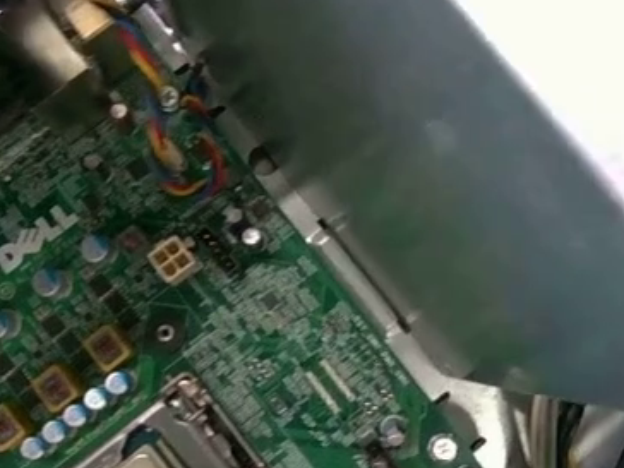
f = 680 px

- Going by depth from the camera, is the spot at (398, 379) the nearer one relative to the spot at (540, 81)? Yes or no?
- no
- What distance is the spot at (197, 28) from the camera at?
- 185 mm
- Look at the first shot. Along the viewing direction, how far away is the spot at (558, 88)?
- 64 mm
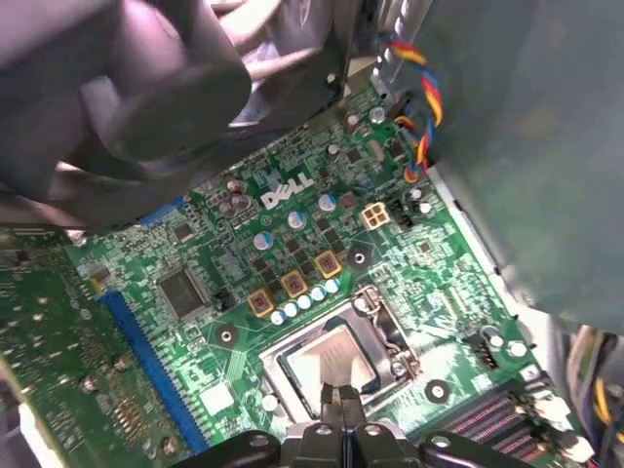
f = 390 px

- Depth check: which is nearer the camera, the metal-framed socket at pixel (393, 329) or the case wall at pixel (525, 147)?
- the case wall
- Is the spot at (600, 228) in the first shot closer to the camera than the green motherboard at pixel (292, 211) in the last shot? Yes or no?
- yes
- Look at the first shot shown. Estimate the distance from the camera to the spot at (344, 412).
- 197 mm
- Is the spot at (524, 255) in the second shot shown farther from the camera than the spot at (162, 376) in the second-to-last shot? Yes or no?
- no
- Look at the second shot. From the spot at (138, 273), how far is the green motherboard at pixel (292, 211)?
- 82 mm
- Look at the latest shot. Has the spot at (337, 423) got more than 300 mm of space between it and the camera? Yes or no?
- no
